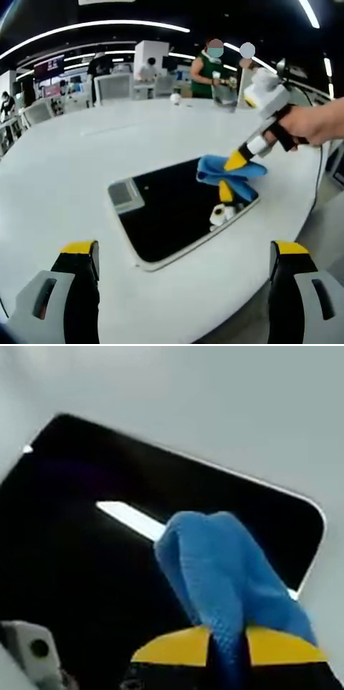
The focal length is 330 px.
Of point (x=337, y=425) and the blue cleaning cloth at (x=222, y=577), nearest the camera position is the blue cleaning cloth at (x=222, y=577).
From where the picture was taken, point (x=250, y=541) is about 0.128 metres away.
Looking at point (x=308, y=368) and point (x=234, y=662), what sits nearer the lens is point (x=234, y=662).
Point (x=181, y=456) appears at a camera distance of 0.190 metres.
